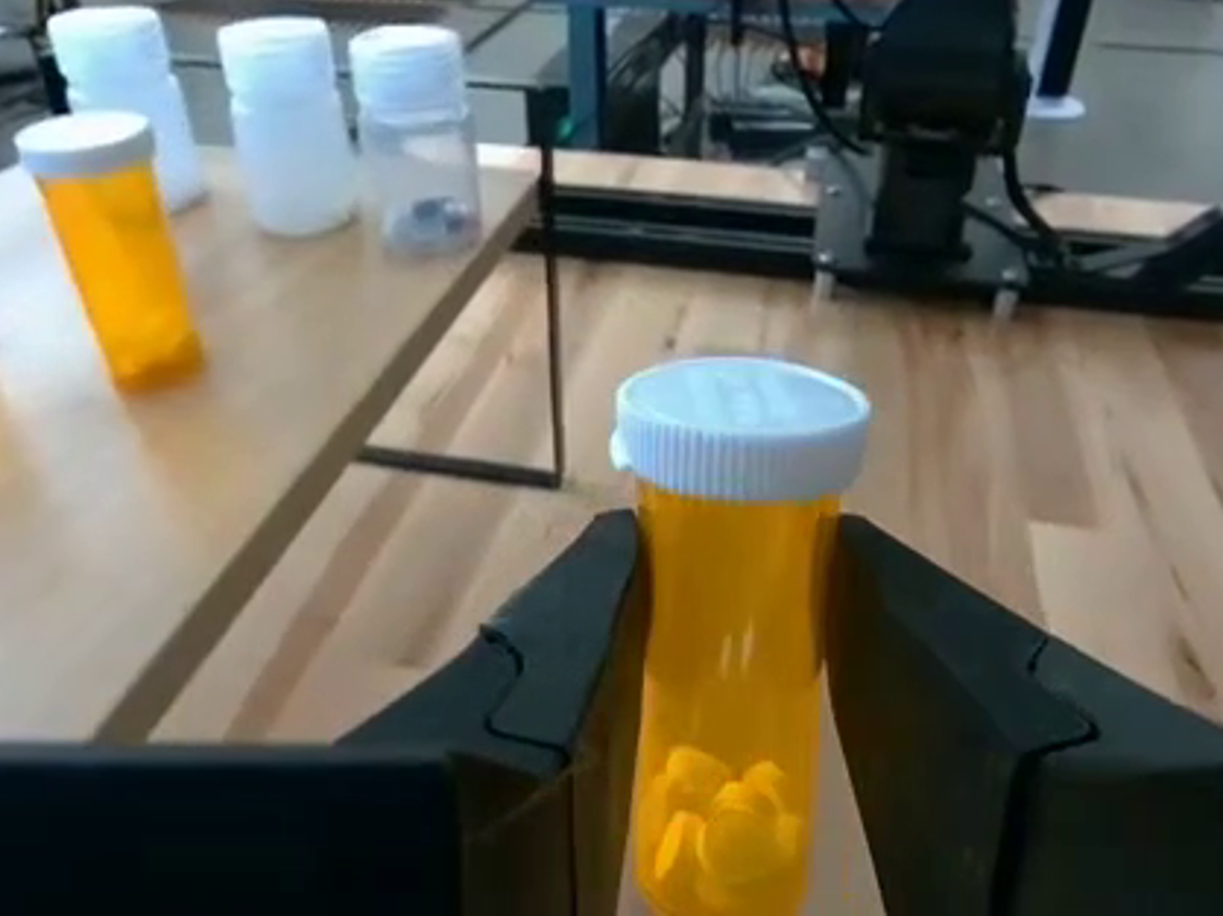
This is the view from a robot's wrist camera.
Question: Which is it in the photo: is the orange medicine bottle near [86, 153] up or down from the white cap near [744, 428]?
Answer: up

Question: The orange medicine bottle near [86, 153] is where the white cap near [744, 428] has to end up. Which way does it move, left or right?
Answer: left

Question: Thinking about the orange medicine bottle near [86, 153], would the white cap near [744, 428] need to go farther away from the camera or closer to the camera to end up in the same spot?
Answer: farther

